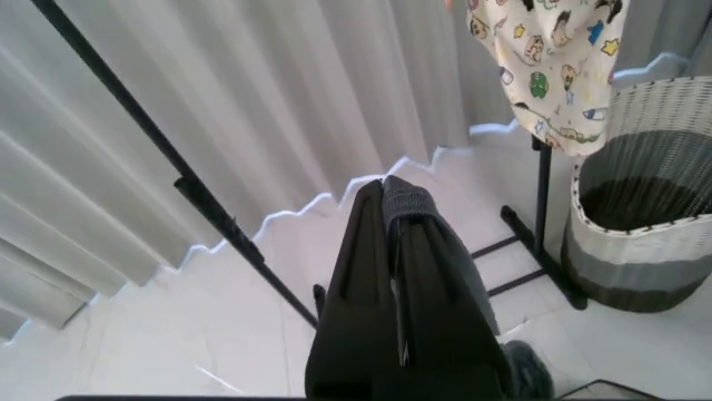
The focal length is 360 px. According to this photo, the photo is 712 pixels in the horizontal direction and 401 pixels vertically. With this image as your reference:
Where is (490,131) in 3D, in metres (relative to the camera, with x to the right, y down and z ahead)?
(0.573, -0.294, 1.521)

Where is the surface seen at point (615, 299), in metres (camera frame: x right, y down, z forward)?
(0.661, 0.246, 0.905)

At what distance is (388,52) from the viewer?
120.7 cm

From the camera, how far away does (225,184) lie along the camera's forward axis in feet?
4.65

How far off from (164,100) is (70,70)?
0.814 feet

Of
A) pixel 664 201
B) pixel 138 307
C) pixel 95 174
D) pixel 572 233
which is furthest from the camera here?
pixel 138 307

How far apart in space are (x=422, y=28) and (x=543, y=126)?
66.6cm

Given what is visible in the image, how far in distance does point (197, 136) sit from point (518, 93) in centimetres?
104.4

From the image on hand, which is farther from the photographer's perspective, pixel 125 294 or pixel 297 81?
pixel 125 294

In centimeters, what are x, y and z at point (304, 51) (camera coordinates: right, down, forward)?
(-16.0, -48.3, 116.3)

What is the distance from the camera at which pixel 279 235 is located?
153.8cm

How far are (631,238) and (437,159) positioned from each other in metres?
0.90

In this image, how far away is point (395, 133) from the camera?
145.5 cm

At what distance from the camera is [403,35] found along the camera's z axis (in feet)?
3.84

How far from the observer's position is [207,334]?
1321 millimetres

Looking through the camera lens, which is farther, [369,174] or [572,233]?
[369,174]

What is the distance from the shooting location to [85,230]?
1.36m

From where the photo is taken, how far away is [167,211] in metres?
1.45

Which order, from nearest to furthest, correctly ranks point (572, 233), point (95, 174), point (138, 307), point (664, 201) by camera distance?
point (572, 233)
point (664, 201)
point (95, 174)
point (138, 307)

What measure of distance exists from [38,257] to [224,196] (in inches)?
29.40

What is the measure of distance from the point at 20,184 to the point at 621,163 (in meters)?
1.86

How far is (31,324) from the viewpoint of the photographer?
160.8 centimetres

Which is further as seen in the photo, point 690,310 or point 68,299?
point 68,299
